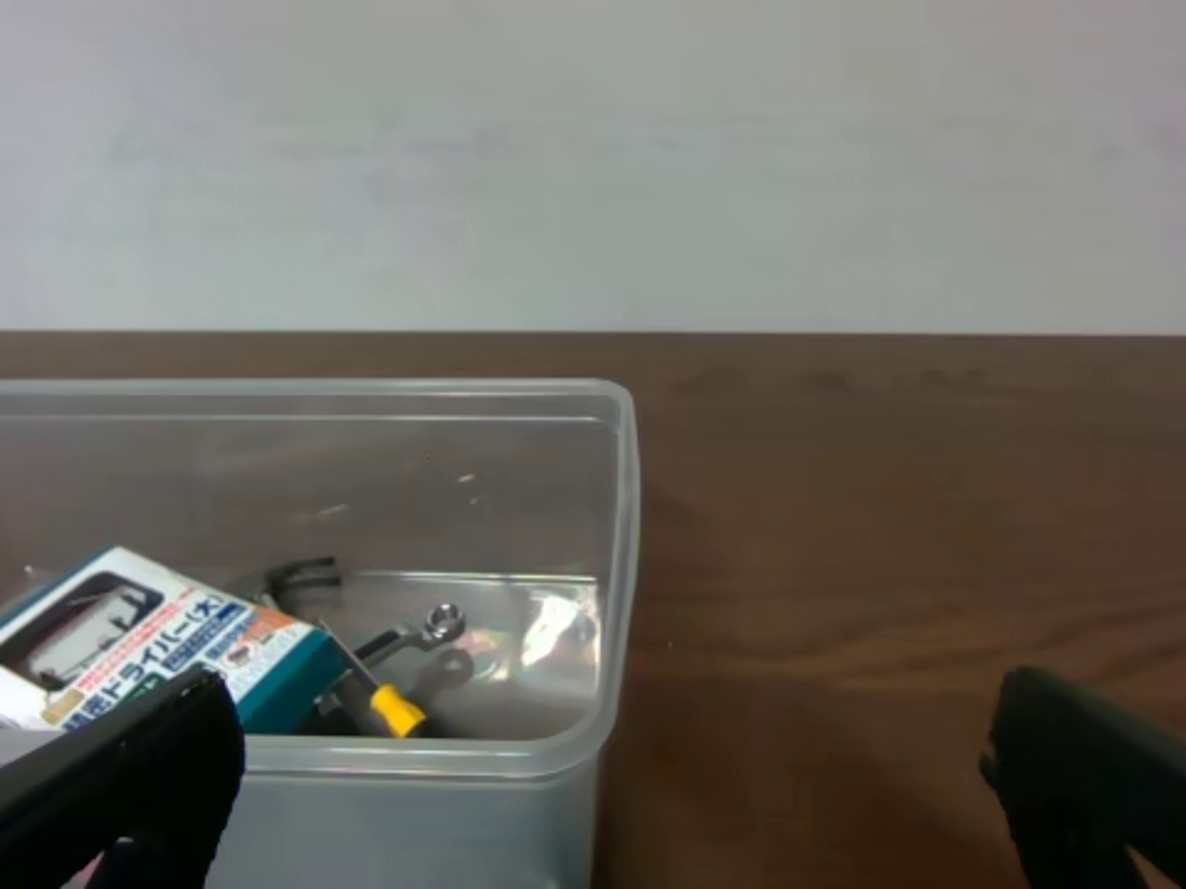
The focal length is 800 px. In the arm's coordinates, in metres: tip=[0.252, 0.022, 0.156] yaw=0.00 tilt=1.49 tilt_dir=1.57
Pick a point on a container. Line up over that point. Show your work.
Container: pixel (455, 482)
Going straight down, the gripper lands: below the picture
Offset right in the picture ≈ -0.072 m
Offset up in the picture ≈ 0.238 m
Picture right, in the arm's axes = (cos(yaw), sin(yaw)) = (cos(0.00), sin(0.00)) = (1.000, 0.000)
Picture up, in the arm's axes = (-sin(yaw), cos(yaw)) = (0.000, 1.000)
Move = offset right × picture right + offset up × picture up = -0.072 × (1.000, 0.000) + 0.238 × (0.000, 1.000) = (-0.072, 0.238) m
Target = tip + move = (0.252, 0.022) + (-0.072, 0.238) = (0.180, 0.260) m
Length of the move = √((-0.072)² + 0.238²) = 0.249 m
Lined up before moving (within 0.02 m)? 0.249 ≥ 0.02, so no
